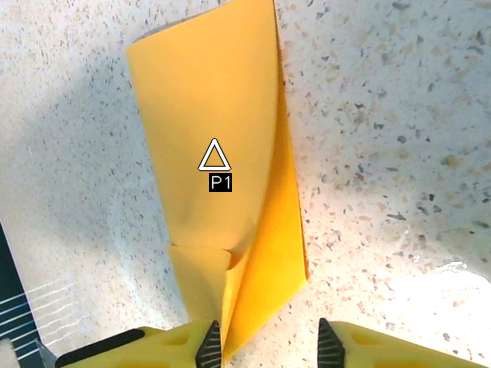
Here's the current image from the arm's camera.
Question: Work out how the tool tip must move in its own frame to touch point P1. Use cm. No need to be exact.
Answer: 2 centimetres left, 2 centimetres up, 9 centimetres forward

